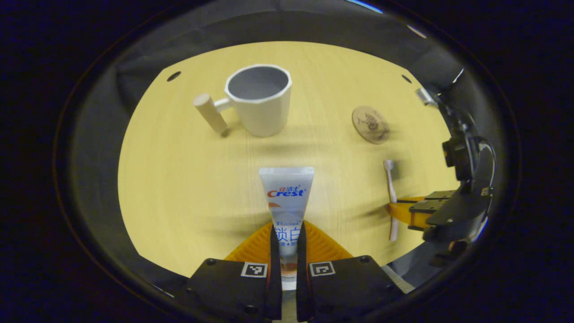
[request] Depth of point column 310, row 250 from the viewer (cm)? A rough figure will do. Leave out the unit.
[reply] 9
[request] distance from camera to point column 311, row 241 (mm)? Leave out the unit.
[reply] 102
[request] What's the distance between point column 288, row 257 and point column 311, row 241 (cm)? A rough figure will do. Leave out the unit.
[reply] 3
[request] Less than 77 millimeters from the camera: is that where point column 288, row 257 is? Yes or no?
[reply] no
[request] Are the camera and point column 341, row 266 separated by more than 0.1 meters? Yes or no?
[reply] no
